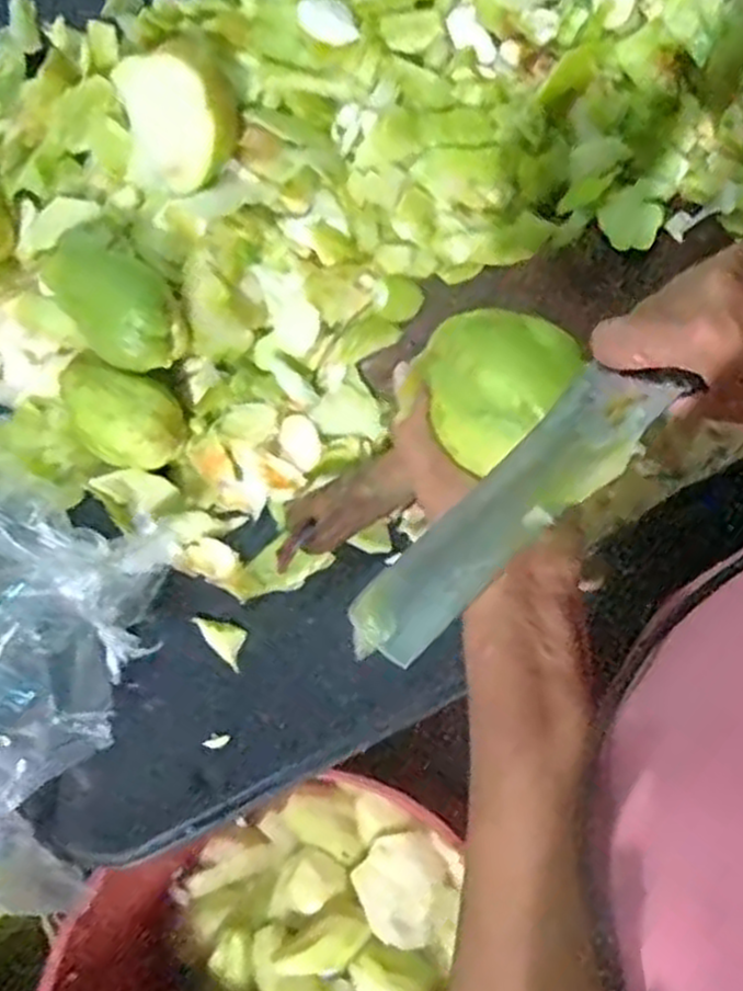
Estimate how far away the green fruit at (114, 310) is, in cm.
59.3
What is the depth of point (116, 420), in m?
0.590
